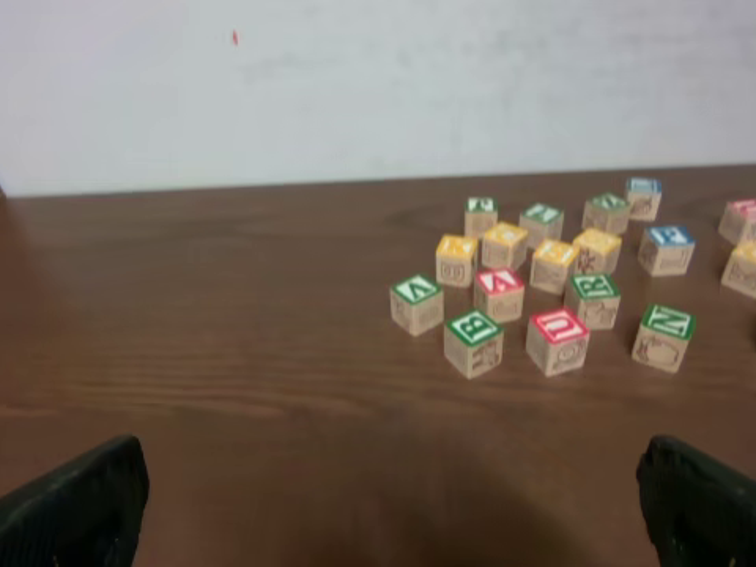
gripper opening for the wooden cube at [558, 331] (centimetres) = 4.2
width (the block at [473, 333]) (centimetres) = 4.3
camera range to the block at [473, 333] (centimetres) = 34.1
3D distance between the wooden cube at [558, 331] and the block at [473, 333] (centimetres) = 5.6
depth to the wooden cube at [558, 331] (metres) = 0.337
